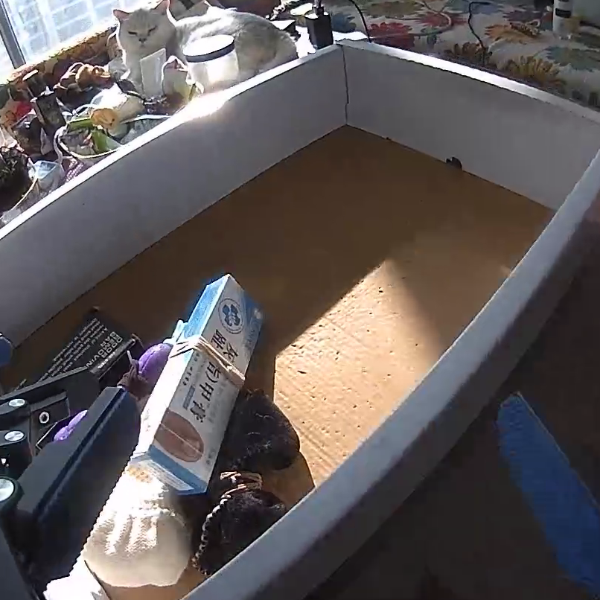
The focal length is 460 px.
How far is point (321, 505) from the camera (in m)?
0.143
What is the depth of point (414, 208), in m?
0.395
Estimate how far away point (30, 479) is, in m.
0.072
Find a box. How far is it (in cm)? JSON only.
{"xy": [185, 417], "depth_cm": 22.3}
